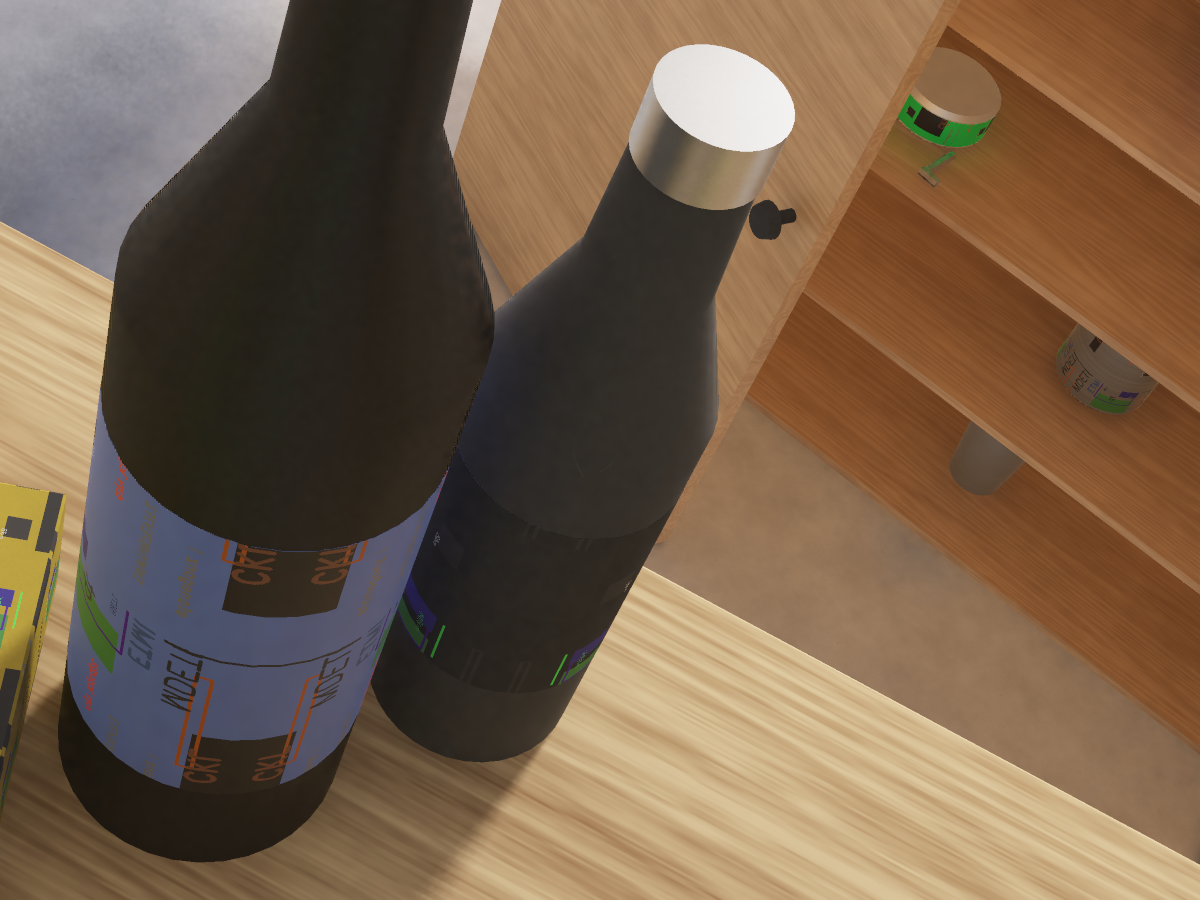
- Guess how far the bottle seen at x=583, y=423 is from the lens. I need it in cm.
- ~43.9 centimetres.
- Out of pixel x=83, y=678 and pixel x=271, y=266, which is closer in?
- Pixel x=271, y=266.
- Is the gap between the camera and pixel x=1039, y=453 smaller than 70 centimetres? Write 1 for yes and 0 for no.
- 0
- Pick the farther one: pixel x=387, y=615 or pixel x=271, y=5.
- Pixel x=271, y=5.
